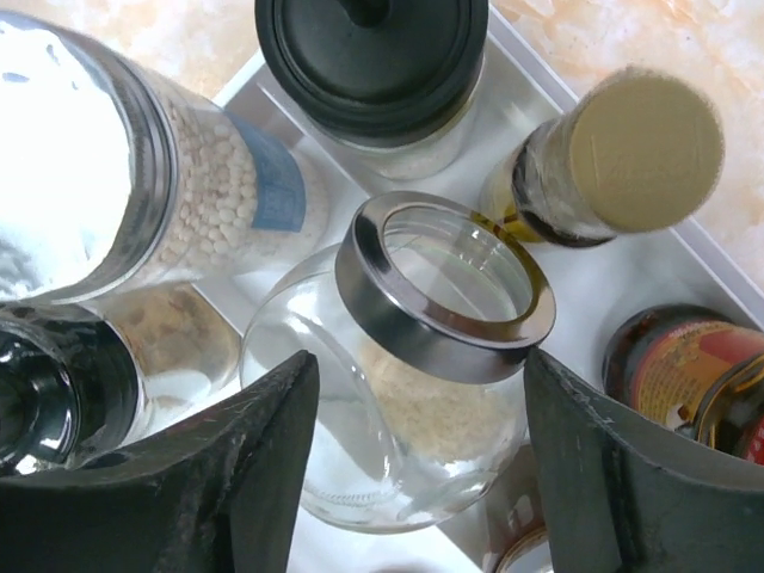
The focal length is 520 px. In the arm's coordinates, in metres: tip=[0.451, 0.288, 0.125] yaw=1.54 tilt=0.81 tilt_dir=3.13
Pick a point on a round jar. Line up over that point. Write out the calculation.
Round jar: pixel (419, 412)
Going straight down, the gripper lands at: (422, 361)
Offset right in the image ~ -0.001 m
Offset up in the image ~ -0.014 m
Image right, in the arm's axes = (cos(yaw), sin(yaw)) = (cos(1.54), sin(1.54)) = (0.031, 1.000)
Image up, in the arm's axes = (-sin(yaw), cos(yaw)) = (-1.000, 0.031)
Move = offset right * image right + offset up * image up = -0.001 * (0.031, 1.000) + (-0.014) * (-1.000, 0.031) = (0.014, -0.001) m
Goal = tip + move = (0.451, 0.288) + (0.014, -0.001) = (0.465, 0.287) m
Length of the move = sqrt(0.014**2 + (-0.001)**2) = 0.014 m
Lined up before moving (within 0.02 m)? 0.014 < 0.02, so yes
